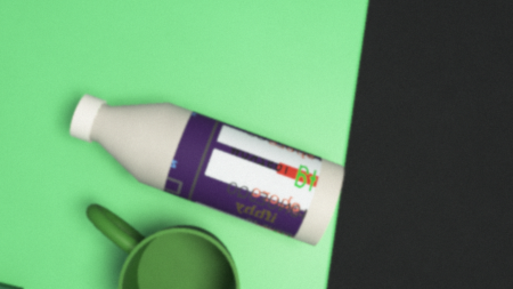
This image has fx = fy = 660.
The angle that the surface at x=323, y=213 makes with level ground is 12 deg.
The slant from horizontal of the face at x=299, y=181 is 16 deg.
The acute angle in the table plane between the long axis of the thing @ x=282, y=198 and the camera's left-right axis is 20 deg.
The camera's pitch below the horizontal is 86 deg.
